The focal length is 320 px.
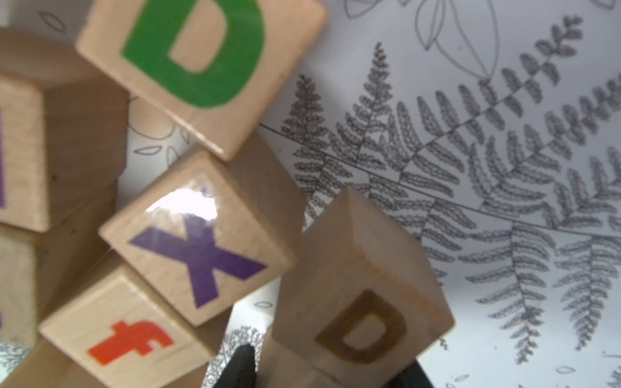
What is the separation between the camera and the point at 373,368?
7.6 centimetres

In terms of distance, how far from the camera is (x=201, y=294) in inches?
2.76

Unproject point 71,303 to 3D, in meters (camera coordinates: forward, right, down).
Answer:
(0.073, -0.052, 0.022)

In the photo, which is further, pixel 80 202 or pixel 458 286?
pixel 458 286

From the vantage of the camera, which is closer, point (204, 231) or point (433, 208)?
point (204, 231)

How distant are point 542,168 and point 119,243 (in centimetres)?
10.4

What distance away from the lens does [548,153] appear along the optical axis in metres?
0.08

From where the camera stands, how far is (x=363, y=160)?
0.285 feet

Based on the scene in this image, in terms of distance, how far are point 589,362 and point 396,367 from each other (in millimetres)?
91

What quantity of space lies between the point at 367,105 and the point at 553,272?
0.08 m

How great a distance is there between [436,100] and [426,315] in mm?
48

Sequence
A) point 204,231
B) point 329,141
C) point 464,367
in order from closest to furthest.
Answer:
point 204,231, point 329,141, point 464,367

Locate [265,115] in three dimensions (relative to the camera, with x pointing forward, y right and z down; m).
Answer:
(0.083, -0.011, -0.019)

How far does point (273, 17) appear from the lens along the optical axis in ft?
0.15

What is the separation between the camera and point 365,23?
0.07 metres

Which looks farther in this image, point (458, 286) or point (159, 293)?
point (458, 286)

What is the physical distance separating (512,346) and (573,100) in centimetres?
7.9

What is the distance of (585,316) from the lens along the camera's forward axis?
0.11 m

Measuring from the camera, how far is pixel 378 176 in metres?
0.09

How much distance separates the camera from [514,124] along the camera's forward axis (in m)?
0.08

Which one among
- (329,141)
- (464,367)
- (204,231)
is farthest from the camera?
(464,367)

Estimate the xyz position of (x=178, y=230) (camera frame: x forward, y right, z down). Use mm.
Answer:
(64, -25, 6)

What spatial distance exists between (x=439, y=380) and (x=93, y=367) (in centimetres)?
11.0
